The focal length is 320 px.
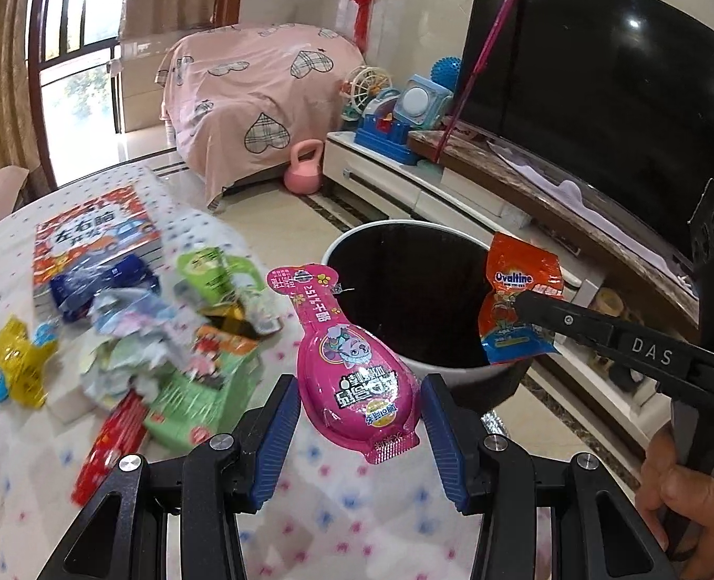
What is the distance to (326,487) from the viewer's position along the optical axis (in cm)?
16.6

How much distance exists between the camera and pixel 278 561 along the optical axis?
12.6 cm

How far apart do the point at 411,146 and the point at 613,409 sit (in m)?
1.033

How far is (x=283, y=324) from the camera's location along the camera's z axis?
251 mm

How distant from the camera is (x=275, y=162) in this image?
1327mm

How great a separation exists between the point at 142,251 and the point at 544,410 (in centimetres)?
95.6

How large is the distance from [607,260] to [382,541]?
0.805m

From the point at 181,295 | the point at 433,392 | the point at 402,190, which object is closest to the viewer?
the point at 433,392

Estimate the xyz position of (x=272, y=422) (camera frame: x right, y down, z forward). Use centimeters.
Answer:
(-2.4, 3.7, 8.4)

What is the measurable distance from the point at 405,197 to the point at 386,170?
0.414 ft

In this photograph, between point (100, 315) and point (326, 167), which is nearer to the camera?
point (100, 315)

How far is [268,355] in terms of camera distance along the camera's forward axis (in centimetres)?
23.2

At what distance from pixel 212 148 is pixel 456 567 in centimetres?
139.1

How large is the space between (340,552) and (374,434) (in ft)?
0.342

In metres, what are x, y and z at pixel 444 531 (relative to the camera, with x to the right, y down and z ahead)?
(0.053, 0.145, 0.149)

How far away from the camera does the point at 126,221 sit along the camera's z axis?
296mm

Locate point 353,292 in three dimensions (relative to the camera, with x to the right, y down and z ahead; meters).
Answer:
(-0.004, 0.003, 0.357)

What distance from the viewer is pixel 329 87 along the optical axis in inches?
47.90

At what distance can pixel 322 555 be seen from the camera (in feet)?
0.437

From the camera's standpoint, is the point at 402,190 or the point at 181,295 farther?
the point at 402,190

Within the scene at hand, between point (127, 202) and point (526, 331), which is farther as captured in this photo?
point (127, 202)

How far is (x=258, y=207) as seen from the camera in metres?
1.328

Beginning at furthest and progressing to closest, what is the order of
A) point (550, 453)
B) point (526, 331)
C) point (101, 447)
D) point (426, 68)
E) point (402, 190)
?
1. point (426, 68)
2. point (402, 190)
3. point (550, 453)
4. point (526, 331)
5. point (101, 447)
